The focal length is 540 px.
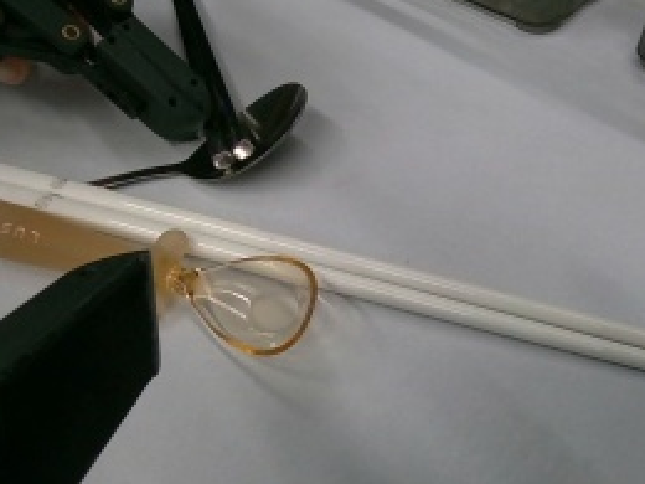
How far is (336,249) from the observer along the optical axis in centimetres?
15.7

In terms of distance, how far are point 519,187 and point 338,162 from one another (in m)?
0.06

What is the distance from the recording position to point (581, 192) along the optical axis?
0.16 metres

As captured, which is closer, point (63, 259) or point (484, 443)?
point (484, 443)

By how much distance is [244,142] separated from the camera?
0.594 feet

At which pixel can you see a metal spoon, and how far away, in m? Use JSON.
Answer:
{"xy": [269, 117], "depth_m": 0.182}

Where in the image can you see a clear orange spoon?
[249,304]

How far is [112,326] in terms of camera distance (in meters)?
0.07

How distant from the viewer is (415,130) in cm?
18.7

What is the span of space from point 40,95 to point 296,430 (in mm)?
193

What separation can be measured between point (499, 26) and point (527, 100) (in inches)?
1.87

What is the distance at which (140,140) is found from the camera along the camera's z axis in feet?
0.69

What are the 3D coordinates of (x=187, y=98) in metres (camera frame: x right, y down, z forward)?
(-0.045, -0.048, 0.183)

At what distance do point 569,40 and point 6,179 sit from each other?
0.21 m

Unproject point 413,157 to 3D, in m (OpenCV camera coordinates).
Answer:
(0.031, -0.028, 0.180)

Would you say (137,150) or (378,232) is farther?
(137,150)

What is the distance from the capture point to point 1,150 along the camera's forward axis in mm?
222

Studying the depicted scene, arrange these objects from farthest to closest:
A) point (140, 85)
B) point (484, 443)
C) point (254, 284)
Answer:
point (140, 85)
point (254, 284)
point (484, 443)

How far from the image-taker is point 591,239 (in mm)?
148
